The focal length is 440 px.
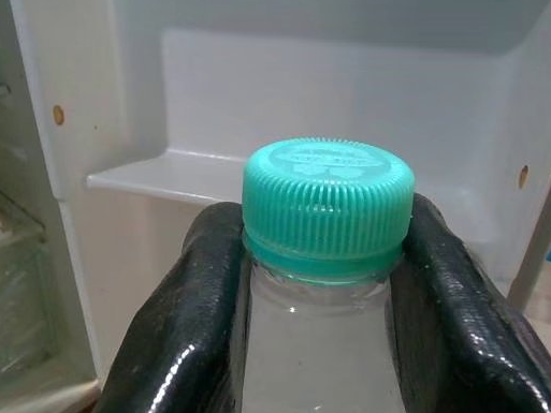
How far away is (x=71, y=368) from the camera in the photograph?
2.119ft

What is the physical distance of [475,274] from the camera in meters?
0.067

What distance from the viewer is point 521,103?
26.9 centimetres

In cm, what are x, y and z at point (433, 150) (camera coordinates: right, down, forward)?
(12.1, -4.3, 32.7)

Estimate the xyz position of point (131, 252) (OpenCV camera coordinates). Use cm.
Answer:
(-14.5, 4.7, 43.9)

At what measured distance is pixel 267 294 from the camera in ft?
0.260

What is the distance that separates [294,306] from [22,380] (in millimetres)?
696

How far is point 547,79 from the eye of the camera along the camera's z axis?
0.244m

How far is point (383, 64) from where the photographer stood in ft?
1.024

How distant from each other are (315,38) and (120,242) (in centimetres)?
26.3

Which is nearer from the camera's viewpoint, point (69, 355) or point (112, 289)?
point (112, 289)

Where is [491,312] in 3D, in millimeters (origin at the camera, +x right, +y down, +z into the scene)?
(30, 15, 60)

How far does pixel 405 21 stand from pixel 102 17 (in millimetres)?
239

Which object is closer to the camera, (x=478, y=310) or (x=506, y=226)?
(x=478, y=310)

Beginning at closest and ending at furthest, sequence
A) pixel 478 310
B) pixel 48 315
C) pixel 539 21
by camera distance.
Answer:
pixel 478 310 < pixel 539 21 < pixel 48 315

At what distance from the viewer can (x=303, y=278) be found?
2.91 inches

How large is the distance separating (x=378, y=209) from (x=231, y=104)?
1.024 ft

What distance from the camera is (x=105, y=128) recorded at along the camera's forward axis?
0.372 m

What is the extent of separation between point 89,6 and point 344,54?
20.4 centimetres

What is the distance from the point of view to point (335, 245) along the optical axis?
69 millimetres

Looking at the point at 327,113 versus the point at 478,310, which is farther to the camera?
the point at 327,113

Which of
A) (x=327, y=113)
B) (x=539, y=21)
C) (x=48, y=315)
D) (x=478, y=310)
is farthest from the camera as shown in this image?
(x=48, y=315)

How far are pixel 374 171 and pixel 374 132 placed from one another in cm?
27.3
